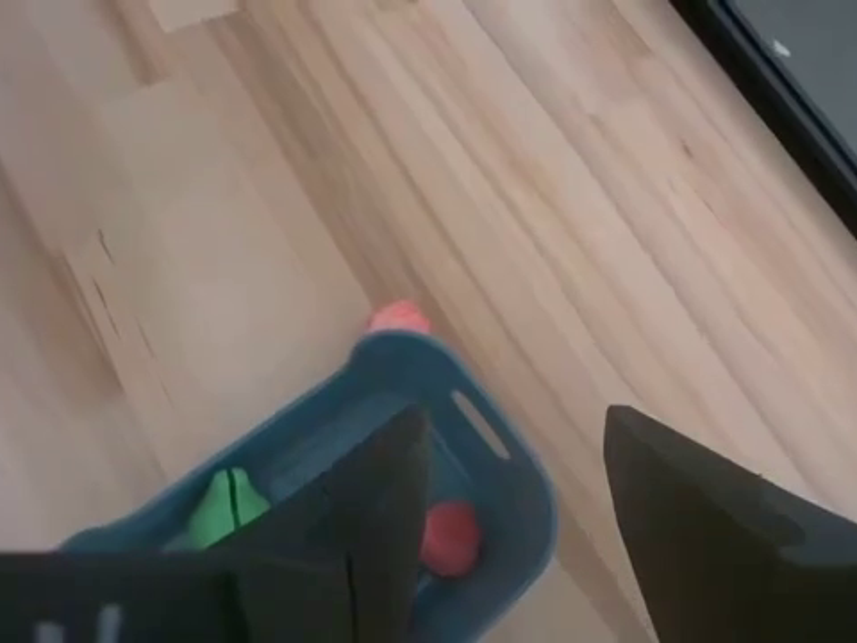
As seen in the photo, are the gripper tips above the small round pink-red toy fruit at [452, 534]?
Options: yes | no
yes
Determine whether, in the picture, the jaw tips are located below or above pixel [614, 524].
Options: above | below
above
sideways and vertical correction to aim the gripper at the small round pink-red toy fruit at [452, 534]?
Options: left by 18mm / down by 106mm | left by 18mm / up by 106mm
left by 18mm / down by 106mm
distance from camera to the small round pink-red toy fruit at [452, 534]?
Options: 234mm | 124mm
234mm
